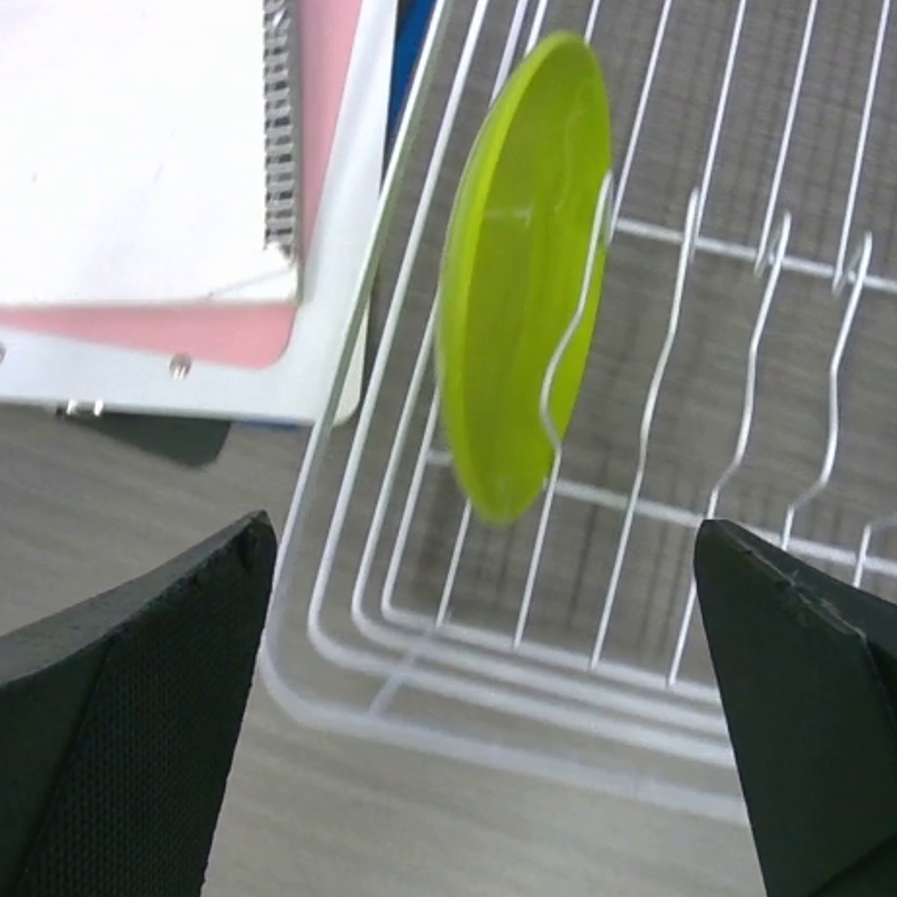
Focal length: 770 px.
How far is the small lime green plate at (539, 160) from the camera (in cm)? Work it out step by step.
Real size ~ 13.1 cm
Edge pixels: (483, 519), (559, 34)
Size in the image = sqrt((559 - 483)**2 + (519 - 34)**2) = 491 px
Distance from the camera = focal length * real size / size in the image = 770 * 13.1 / 491 = 20.5 cm
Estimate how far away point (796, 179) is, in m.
0.329
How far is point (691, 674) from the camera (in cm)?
30.2
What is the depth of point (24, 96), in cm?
31.0
